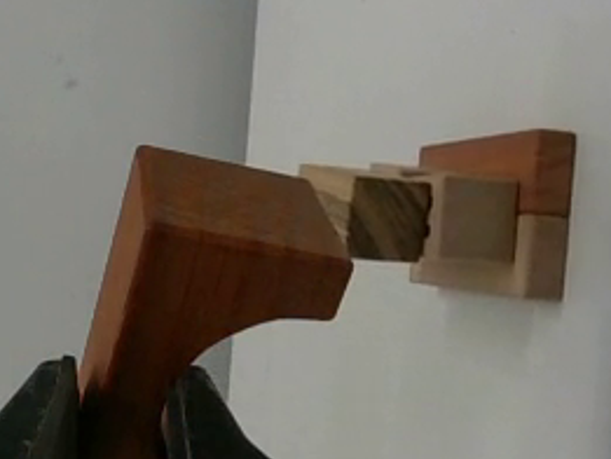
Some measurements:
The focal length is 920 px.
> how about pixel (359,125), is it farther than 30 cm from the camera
Yes
